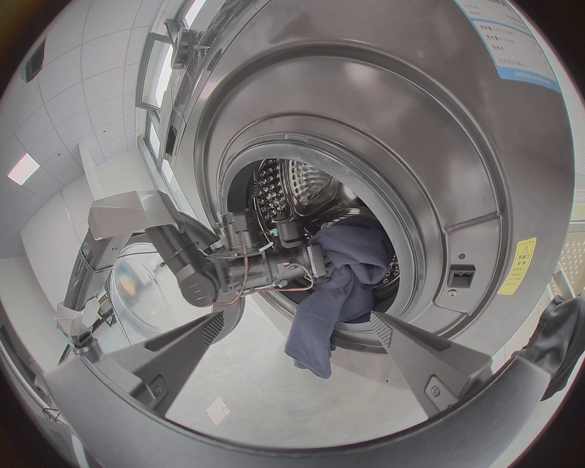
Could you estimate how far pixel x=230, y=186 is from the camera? Around 21.6 cm
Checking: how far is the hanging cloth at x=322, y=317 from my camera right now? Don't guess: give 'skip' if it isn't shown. Around 24.1 cm
